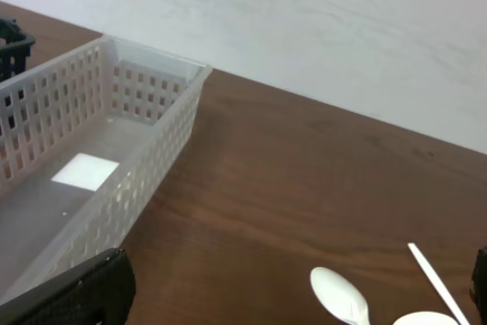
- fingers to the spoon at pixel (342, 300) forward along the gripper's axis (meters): 0.142
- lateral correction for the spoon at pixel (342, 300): right
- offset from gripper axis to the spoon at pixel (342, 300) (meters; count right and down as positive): (0.037, 0.165)
